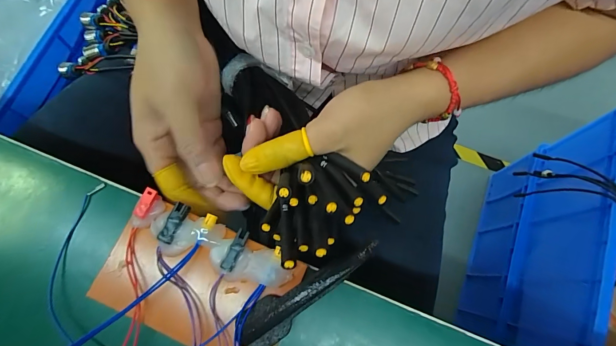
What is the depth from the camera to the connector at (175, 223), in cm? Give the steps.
Opposite edges: (183, 203), (161, 242)
Actual size across the line of sight ≈ 2.8 cm
Size in the image = √((183 - 161)² + (242 - 203)²) = 45 px
Focal length ≈ 330 px
Distance from the camera = focal length · actual size / size in the image = 330 · 2.8 / 45 = 20.5 cm
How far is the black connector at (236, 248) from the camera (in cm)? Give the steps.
Opposite edges: (246, 230), (222, 273)
Actual size across the line of sight ≈ 3.1 cm
Size in the image = √((246 - 222)² + (273 - 230)²) = 49 px
Distance from the camera = focal length · actual size / size in the image = 330 · 3.1 / 49 = 20.9 cm
